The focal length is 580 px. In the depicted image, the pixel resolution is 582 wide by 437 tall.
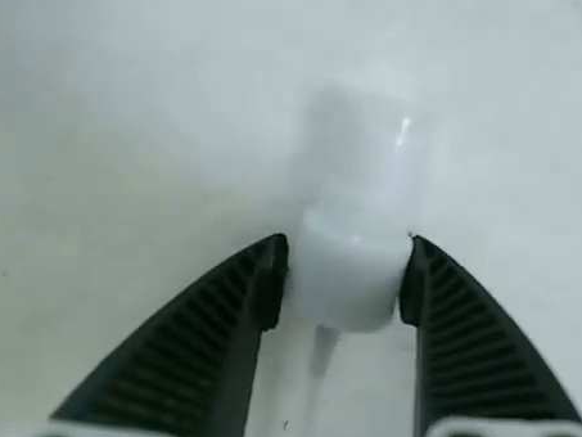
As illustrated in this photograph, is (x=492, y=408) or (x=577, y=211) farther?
(x=577, y=211)

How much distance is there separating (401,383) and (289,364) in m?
0.028

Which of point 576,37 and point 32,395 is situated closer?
point 576,37

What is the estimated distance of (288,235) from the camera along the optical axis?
0.138 metres

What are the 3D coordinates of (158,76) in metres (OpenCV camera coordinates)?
(-0.029, -0.032, 0.131)

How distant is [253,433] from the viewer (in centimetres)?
15.3

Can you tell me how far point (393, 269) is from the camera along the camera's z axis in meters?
0.123

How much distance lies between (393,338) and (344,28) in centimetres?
7.4

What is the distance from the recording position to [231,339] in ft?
0.347

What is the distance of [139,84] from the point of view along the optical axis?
0.434ft

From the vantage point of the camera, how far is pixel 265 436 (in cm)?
15.3

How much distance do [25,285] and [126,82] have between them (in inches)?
2.36

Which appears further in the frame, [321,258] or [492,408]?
[321,258]

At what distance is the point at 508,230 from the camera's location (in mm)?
128

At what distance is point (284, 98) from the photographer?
129mm

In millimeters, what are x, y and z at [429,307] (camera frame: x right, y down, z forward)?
(26, 17, 108)

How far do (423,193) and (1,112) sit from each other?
3.89 inches

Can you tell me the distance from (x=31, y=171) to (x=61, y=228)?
0.015 m

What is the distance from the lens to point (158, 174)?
13.8cm

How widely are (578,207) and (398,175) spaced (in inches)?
1.59

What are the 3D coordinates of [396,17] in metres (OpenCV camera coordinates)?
(0.022, -0.042, 0.118)
